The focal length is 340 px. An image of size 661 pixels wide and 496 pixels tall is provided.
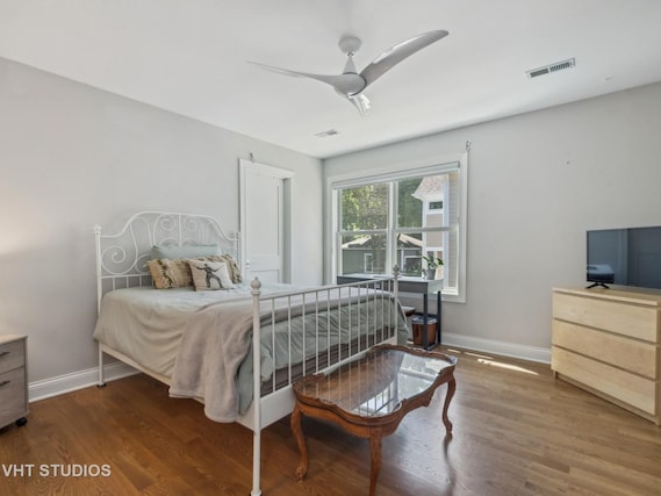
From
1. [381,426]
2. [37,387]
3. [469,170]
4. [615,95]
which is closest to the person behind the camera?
[381,426]

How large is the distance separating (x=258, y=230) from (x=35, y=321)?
2461 millimetres

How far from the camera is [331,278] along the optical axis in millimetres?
5349

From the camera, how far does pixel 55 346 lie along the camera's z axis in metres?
2.65

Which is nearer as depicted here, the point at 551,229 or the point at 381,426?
the point at 381,426

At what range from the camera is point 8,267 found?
7.95 feet

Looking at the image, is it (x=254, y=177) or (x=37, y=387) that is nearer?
(x=37, y=387)

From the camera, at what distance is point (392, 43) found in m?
2.34

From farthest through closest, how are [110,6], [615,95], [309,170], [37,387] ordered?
[309,170] → [615,95] → [37,387] → [110,6]

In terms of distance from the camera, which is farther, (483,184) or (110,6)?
(483,184)

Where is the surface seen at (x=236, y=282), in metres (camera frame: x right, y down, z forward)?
(-0.95, 0.35, 3.32)

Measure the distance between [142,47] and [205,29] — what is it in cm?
54

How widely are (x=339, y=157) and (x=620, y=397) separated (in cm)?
415

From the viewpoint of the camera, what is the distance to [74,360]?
9.05 ft

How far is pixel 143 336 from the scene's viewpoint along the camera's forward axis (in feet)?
7.42

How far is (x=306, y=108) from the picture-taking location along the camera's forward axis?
3.39 m

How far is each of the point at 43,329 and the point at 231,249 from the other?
189 centimetres

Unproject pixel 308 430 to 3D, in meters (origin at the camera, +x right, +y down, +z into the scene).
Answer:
(-0.15, 1.21, 2.21)

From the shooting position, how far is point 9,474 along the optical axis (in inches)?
67.7

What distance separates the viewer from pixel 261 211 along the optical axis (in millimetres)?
4481

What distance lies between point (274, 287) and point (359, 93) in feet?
5.97

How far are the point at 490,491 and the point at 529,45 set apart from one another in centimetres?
278

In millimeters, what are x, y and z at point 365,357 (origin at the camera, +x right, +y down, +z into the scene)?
(241, 770, 2373)
